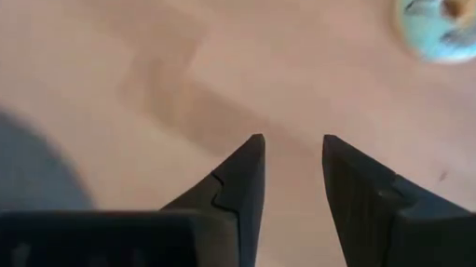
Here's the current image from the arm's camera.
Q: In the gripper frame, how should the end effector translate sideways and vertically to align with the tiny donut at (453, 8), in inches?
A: 4.8 in to the right / 1.6 in up
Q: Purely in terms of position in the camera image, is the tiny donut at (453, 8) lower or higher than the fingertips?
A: higher
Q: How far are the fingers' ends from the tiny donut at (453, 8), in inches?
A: roughly 7.2 in
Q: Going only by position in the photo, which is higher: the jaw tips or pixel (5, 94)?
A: pixel (5, 94)
